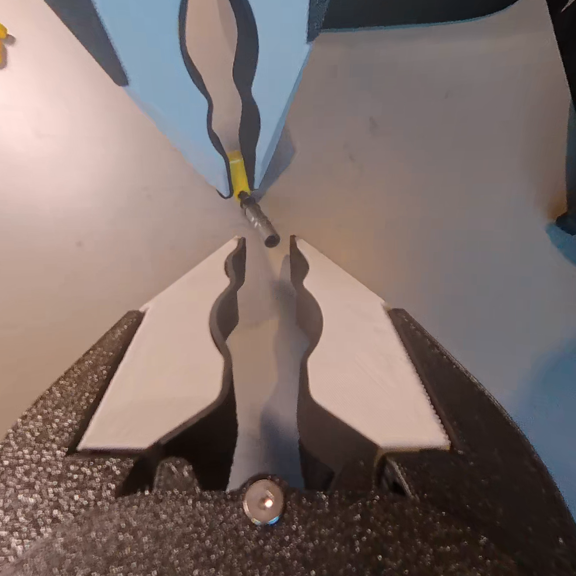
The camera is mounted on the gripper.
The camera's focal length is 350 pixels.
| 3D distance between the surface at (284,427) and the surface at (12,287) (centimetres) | 14.3 |
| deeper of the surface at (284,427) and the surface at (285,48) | surface at (284,427) |
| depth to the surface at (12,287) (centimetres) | 16.2 |
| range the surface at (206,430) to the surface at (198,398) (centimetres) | 0.7 |
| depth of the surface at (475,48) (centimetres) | 19.1 |
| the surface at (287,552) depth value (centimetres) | 4.8 |
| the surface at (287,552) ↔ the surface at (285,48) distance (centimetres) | 13.4 |
